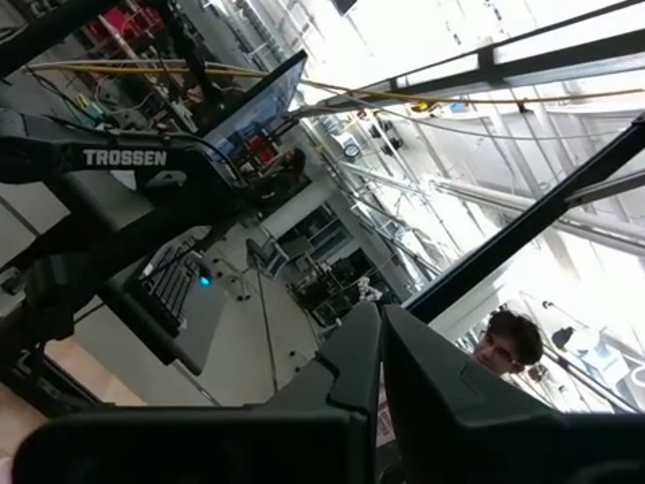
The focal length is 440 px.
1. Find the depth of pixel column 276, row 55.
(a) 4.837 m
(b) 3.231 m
(a) 4.837 m
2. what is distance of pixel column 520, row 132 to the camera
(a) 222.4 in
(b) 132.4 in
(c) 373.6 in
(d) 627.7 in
(b) 132.4 in
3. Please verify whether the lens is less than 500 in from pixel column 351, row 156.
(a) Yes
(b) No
(a) Yes
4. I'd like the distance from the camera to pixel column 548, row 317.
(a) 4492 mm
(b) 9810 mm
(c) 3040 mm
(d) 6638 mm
(a) 4492 mm
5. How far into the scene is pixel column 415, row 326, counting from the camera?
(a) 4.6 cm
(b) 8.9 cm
(b) 8.9 cm
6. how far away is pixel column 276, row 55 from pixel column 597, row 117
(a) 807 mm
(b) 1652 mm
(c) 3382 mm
(c) 3382 mm
